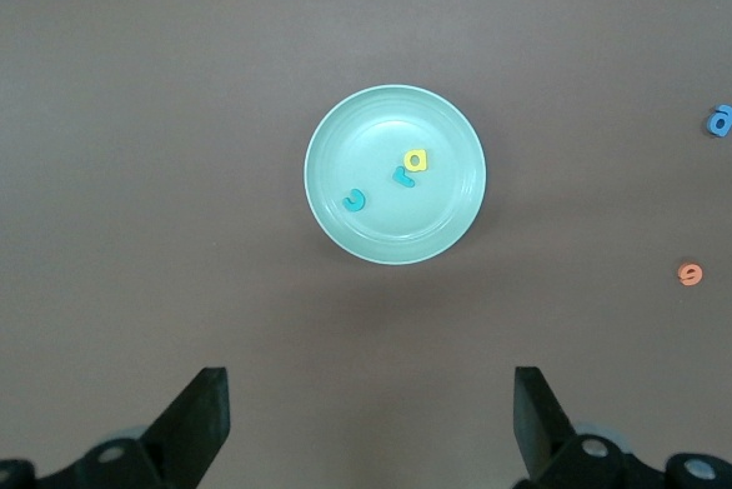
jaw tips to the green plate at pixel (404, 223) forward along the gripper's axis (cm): 39.0
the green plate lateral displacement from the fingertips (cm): right by 1.0
